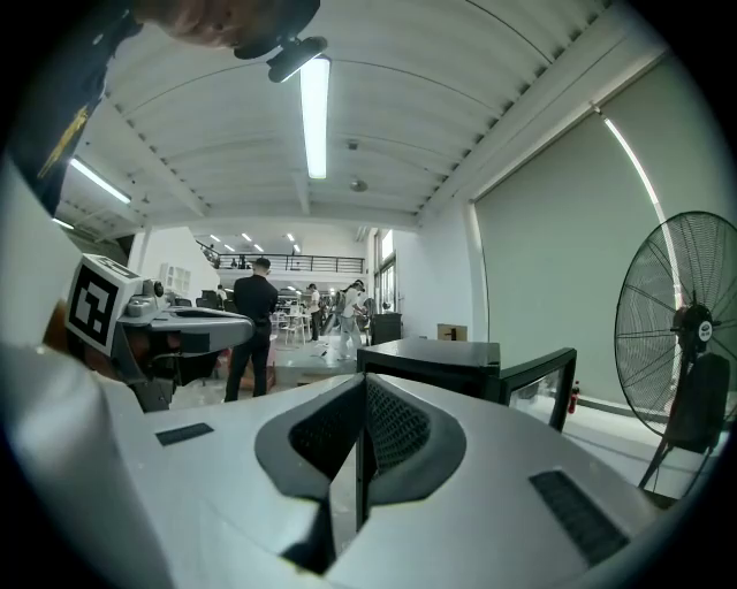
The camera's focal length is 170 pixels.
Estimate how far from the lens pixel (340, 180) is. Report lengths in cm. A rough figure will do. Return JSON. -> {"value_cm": 210}
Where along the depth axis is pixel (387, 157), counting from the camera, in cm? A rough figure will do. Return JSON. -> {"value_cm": 171}
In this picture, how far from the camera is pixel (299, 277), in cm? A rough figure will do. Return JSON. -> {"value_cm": 469}
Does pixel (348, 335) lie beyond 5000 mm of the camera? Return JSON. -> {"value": false}
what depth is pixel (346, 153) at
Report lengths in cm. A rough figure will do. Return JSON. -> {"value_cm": 165}
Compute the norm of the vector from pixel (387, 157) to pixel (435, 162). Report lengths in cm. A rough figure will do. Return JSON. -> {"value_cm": 59}
